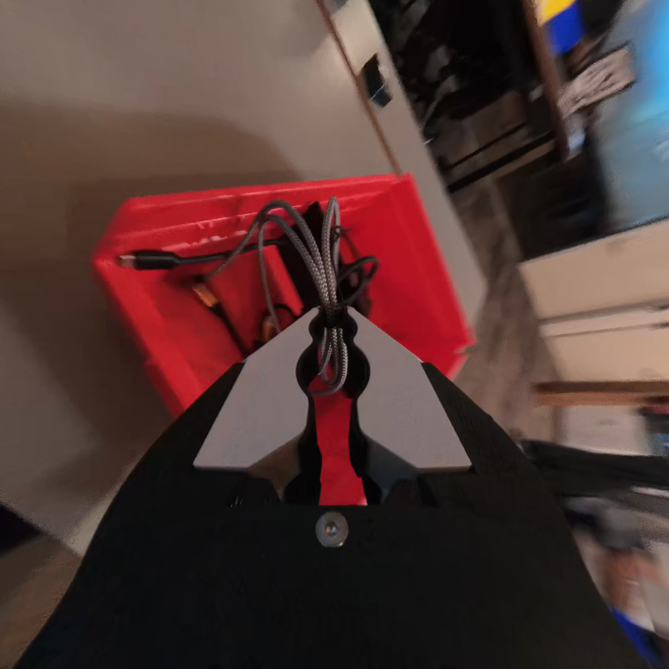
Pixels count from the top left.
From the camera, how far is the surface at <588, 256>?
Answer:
323.2 cm
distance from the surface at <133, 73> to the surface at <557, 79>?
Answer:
162.7 cm
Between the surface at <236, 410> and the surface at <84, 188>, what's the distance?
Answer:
22.7 cm
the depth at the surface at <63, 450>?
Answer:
17.1 cm
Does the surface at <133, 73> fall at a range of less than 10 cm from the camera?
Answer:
no
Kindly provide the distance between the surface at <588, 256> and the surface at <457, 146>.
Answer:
200.7 cm
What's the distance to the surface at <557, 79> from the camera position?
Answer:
113.9 cm
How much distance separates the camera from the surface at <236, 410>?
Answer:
7.8 cm
